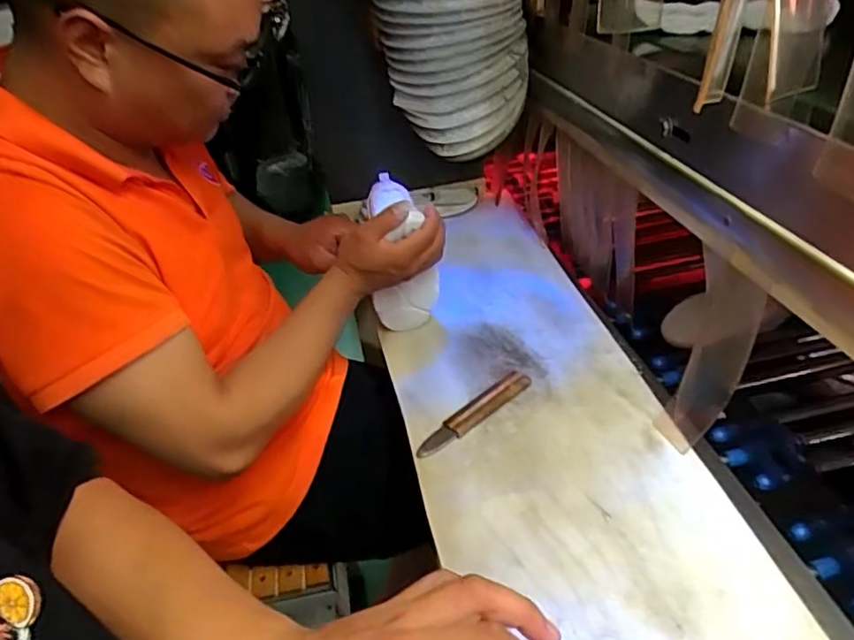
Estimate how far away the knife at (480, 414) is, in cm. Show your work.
Opposite edges: (416, 455), (526, 375)
Physical size parallel to the image plane ≈ 15.3 cm
Size in the image = sqrt((526 - 416)^2 + (455 - 375)^2) = 136 px
Focal length ≈ 630 px
Depth = focal length * physical size / size in the image = 630 * 15.3 / 136 = 70.9 cm
